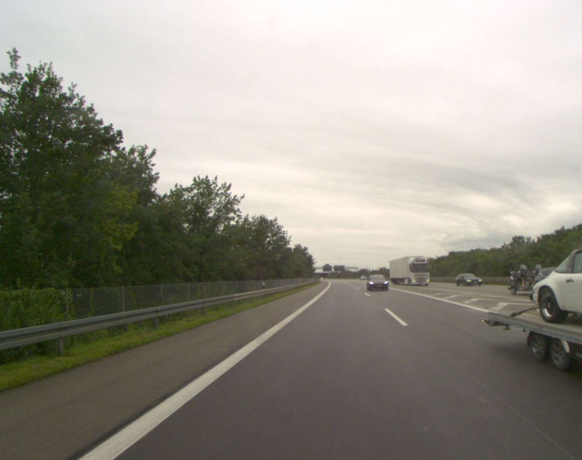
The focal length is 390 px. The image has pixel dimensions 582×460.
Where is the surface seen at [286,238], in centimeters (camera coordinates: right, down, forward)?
(-27, 163, 6382)

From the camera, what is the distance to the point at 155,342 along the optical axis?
10787 mm

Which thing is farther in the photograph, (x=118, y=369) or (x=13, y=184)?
(x=13, y=184)

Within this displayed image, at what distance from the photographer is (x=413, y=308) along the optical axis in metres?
17.4

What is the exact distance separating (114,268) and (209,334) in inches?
256

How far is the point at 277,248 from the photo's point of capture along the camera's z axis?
5995 cm

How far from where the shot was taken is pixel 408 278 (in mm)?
52189

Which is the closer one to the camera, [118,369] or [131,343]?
[118,369]

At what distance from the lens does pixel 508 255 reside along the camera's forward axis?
54222 mm

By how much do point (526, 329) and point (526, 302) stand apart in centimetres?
78

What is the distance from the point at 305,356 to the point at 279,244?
184 feet

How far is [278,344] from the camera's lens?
9770 millimetres

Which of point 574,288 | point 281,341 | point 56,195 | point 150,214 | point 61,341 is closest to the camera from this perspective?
point 574,288

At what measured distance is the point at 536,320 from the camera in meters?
7.51

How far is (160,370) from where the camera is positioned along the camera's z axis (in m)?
7.63

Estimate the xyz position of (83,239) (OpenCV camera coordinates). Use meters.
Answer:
(-6.14, 0.39, 12.88)

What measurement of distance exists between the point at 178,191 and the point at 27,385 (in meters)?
20.5

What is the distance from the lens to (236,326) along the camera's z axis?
45.3 ft

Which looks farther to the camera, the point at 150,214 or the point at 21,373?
the point at 150,214

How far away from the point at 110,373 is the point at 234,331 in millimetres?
5228

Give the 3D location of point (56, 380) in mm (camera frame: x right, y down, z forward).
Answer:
(-4051, 2672, 7224)

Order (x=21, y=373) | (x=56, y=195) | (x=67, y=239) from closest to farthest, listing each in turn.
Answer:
(x=21, y=373) < (x=67, y=239) < (x=56, y=195)

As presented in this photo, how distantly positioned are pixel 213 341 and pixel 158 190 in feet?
55.3
